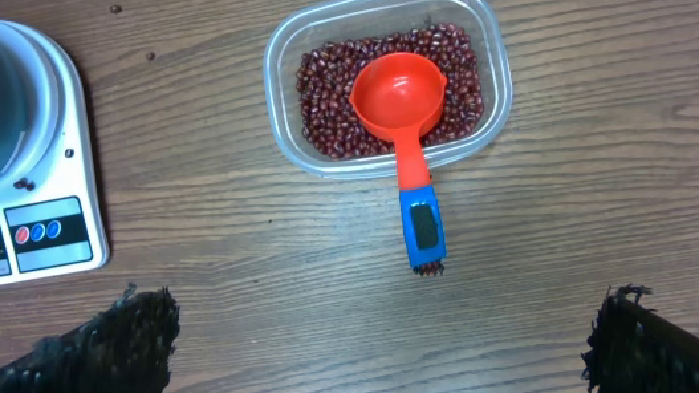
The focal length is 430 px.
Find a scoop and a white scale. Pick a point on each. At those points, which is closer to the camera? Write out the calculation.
Scoop: pixel (397, 96), depth: about 31.6 cm
White scale: pixel (37, 238), depth: about 35.5 cm
Depths: 31.6 < 35.5
Answer: scoop
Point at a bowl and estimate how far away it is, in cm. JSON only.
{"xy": [376, 12], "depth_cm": 29.4}
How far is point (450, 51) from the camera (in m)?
0.318
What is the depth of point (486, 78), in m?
0.296
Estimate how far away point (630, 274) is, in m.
0.328
